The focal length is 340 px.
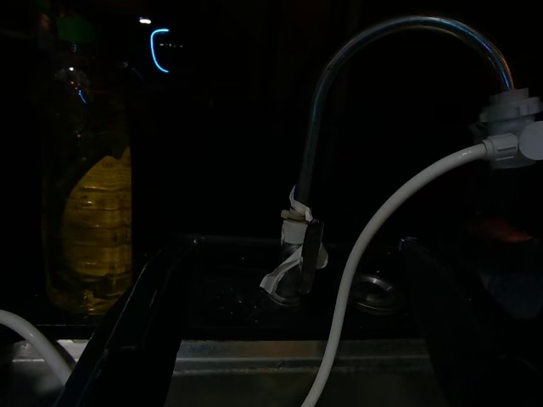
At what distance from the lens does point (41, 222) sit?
0.333m

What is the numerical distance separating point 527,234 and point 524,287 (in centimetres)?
6.1

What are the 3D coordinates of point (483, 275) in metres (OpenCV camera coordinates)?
(0.232, 0.088, 0.375)

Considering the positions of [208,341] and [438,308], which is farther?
[208,341]

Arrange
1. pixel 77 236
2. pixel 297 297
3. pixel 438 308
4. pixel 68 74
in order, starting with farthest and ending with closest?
1. pixel 297 297
2. pixel 77 236
3. pixel 68 74
4. pixel 438 308

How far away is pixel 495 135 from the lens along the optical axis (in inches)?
10.25

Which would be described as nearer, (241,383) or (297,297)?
(241,383)

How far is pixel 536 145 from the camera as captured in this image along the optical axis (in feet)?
0.818

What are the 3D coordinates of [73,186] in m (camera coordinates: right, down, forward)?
(-0.181, -0.009, 0.310)

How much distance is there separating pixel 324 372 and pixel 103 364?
0.306 m

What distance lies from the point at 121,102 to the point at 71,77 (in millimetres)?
40

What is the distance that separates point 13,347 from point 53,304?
0.046 meters

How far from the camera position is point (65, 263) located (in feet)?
1.069

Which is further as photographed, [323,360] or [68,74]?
[323,360]

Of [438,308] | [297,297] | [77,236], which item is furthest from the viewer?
[297,297]

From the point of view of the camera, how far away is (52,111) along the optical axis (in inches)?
11.06

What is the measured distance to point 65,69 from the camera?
0.889 ft

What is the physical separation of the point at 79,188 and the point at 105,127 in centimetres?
6.6

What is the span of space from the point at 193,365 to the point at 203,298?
0.070 m

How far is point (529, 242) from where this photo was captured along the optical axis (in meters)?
0.365

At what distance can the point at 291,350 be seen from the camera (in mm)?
339

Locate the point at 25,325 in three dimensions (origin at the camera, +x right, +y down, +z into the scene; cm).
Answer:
(-20.7, 10.9, 28.5)

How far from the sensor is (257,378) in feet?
1.069
